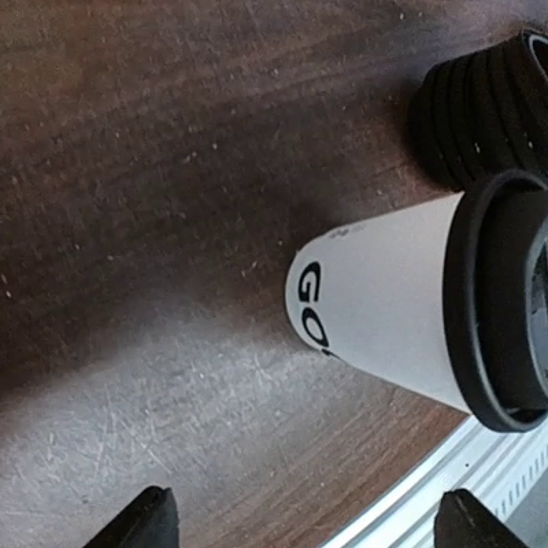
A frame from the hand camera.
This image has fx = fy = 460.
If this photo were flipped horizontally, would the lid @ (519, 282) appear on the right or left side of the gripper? Left
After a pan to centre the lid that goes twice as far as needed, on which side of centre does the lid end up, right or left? Left
